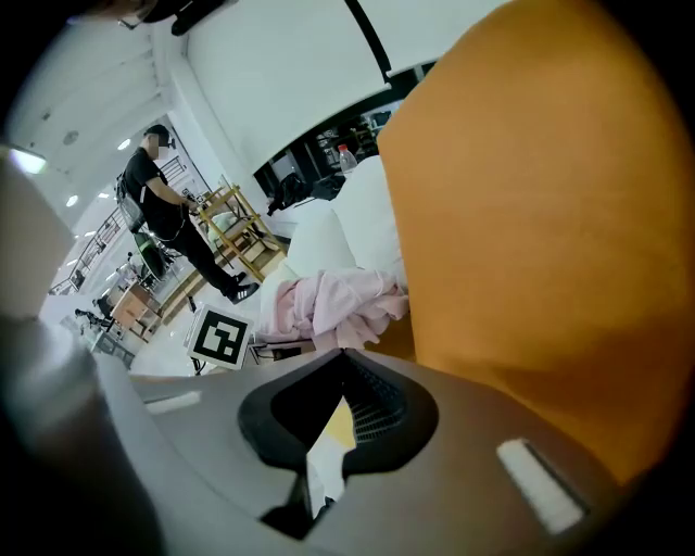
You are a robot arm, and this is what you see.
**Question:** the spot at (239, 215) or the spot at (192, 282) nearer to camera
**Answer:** Pretty sure it's the spot at (239, 215).

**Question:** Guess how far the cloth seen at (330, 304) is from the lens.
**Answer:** Roughly 223 millimeters from the viewpoint.

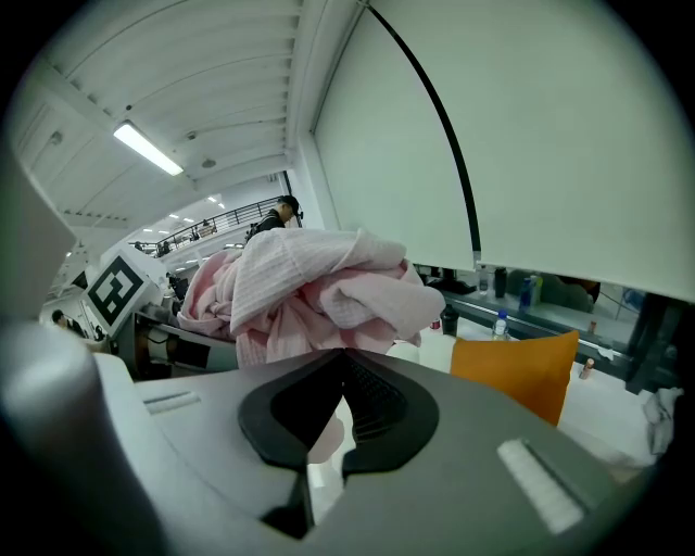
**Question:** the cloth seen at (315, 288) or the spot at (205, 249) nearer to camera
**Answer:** Pretty sure it's the cloth seen at (315, 288).

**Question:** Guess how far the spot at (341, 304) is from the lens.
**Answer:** Roughly 108 millimeters from the viewpoint.

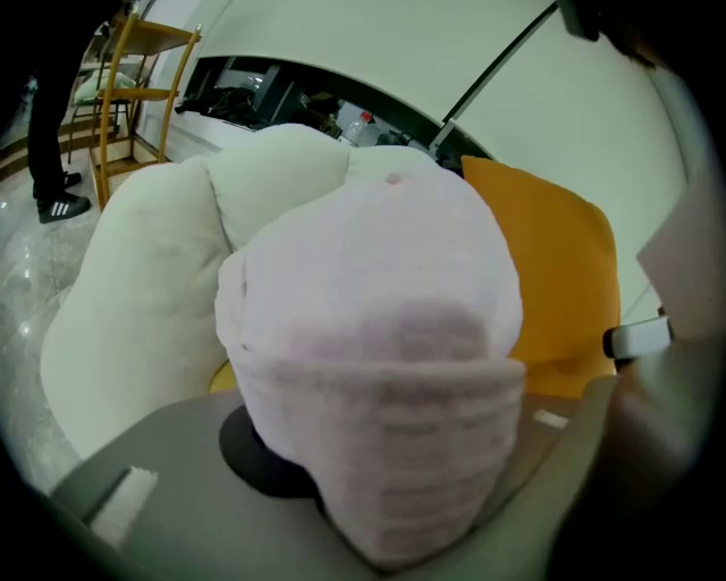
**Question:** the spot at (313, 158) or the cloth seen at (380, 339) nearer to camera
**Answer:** Pretty sure it's the cloth seen at (380, 339).

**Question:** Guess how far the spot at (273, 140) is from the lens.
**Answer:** Roughly 209 millimeters from the viewpoint.

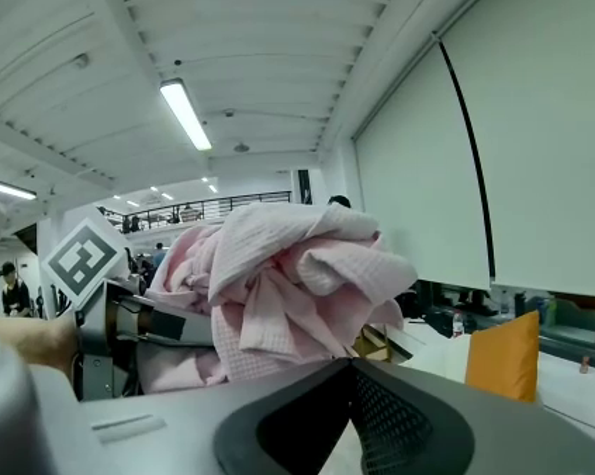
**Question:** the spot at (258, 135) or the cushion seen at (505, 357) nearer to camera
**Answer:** Pretty sure it's the cushion seen at (505, 357).

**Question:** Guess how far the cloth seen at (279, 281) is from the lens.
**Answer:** Roughly 161 millimeters from the viewpoint.

